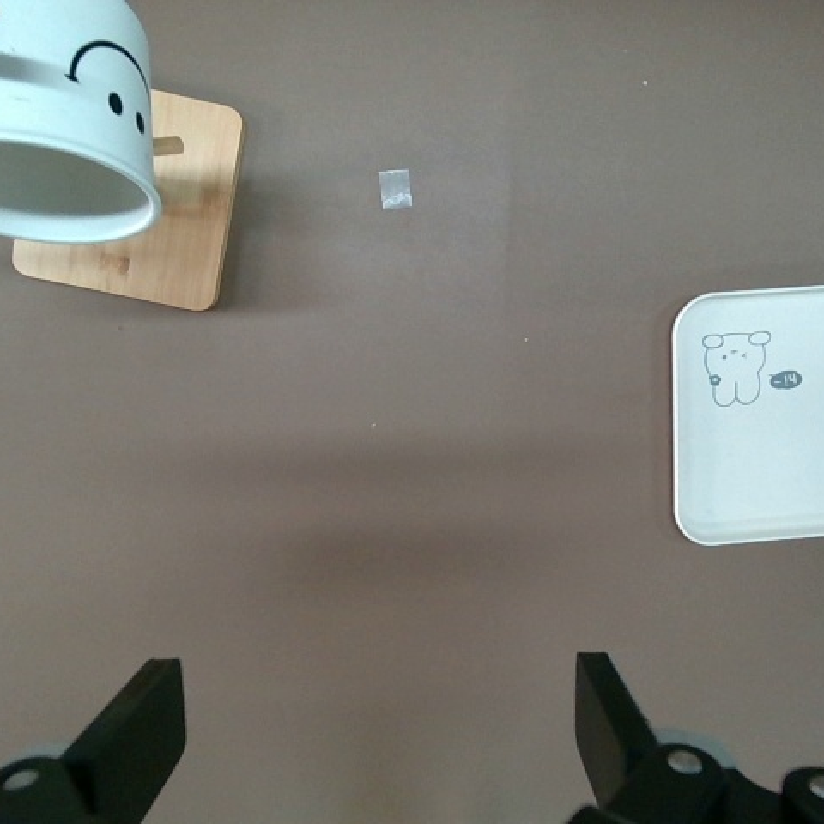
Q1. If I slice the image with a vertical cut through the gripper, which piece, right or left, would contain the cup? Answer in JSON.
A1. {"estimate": "left"}

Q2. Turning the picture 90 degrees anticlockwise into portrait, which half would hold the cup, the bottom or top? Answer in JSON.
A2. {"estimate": "bottom"}

